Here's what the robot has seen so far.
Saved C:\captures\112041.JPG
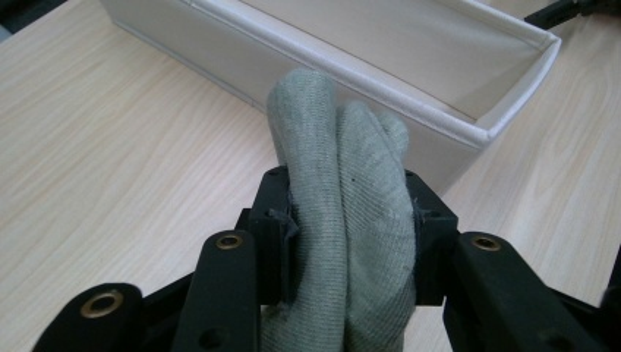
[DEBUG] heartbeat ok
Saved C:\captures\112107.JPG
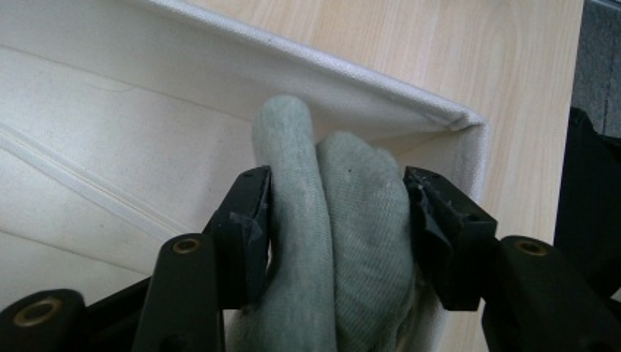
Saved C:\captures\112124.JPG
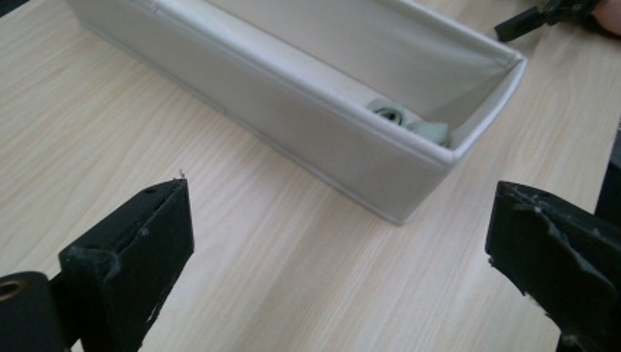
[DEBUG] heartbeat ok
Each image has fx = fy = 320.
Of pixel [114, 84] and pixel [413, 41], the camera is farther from pixel [114, 84].
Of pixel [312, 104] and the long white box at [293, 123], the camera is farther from the long white box at [293, 123].
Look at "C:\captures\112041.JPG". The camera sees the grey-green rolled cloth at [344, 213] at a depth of 0.08 meters.
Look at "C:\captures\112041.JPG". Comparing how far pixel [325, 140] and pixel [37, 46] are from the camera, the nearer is pixel [325, 140].
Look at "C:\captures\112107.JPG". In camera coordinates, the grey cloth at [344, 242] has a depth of 0.08 meters.
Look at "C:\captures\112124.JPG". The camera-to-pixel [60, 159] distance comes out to 0.27 meters.
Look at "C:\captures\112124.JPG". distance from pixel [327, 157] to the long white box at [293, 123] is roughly 0.04 meters
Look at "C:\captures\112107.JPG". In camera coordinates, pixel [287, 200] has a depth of 0.08 meters.
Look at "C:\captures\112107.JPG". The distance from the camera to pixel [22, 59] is 0.18 meters.
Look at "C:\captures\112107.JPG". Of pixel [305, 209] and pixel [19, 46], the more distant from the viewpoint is pixel [19, 46].
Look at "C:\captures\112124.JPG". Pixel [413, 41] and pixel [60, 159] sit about 0.31 meters from each other.
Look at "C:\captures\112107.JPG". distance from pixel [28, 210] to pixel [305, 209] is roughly 0.18 meters
